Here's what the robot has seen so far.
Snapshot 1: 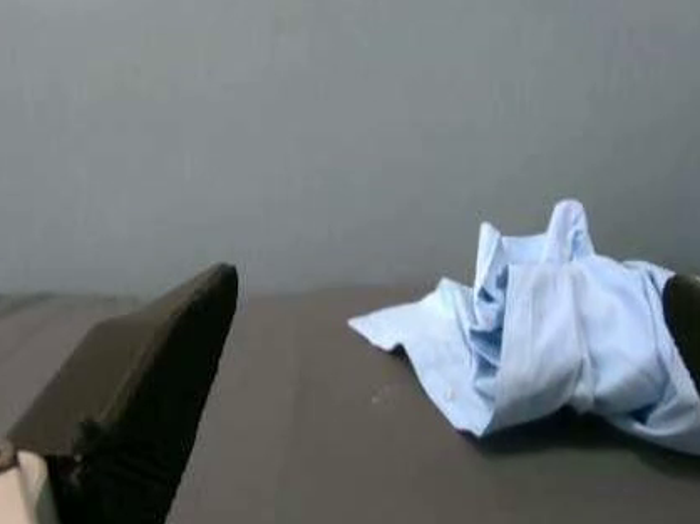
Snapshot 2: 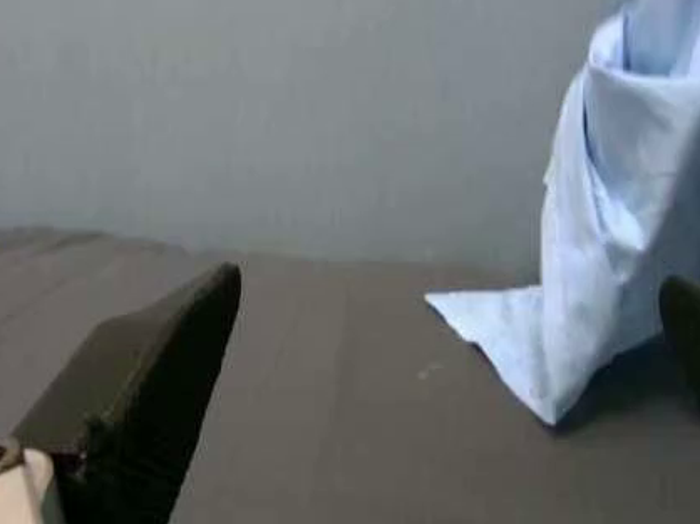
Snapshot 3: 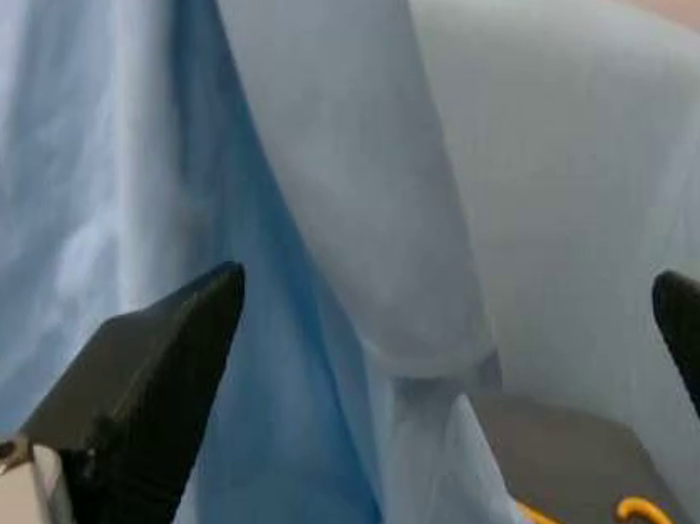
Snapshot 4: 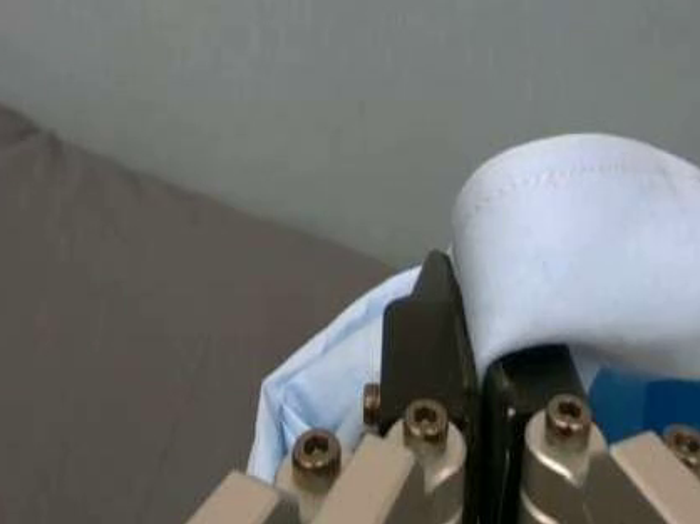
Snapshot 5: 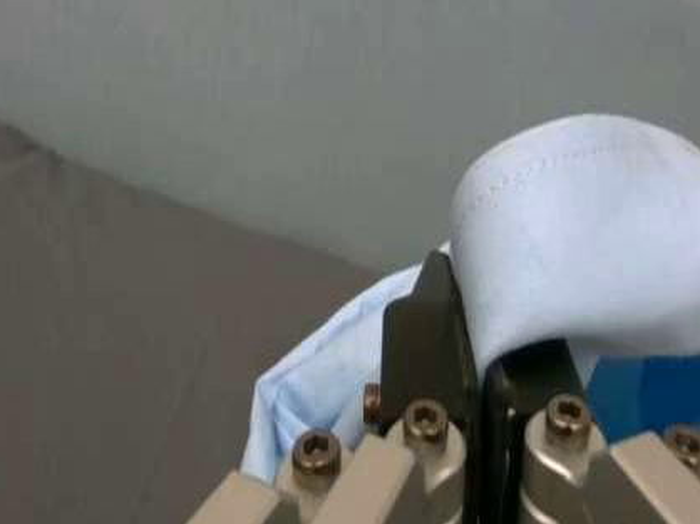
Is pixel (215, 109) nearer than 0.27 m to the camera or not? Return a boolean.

false

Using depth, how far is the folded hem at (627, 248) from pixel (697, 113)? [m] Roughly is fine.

Measured in 3D, the distance from the folded hem at (627, 248) to pixel (697, 113) is 0.52 m.

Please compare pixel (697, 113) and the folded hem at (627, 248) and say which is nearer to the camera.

Looking at pixel (697, 113) and the folded hem at (627, 248), what sits nearer the lens is the folded hem at (627, 248).

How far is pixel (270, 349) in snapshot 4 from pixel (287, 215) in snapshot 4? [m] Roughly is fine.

Going straight from pixel (270, 349) in snapshot 4 to pixel (287, 215) in snapshot 4 covers 0.19 m.

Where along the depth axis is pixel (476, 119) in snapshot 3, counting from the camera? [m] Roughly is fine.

Pixel (476, 119) in snapshot 3 is at a depth of 0.54 m.

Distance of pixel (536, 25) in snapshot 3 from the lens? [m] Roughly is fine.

Pixel (536, 25) in snapshot 3 lies at roughly 0.53 m from the camera.

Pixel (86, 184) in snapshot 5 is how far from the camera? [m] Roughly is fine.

Pixel (86, 184) in snapshot 5 sits 0.58 m from the camera.

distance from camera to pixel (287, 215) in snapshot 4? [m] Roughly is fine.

Measured from the camera, pixel (287, 215) in snapshot 4 is 0.63 m away.

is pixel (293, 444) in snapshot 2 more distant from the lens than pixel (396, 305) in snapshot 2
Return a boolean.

false

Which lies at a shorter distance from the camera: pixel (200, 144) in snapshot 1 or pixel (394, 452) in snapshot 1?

Of pixel (200, 144) in snapshot 1 and pixel (394, 452) in snapshot 1, the camera is closer to pixel (394, 452) in snapshot 1.

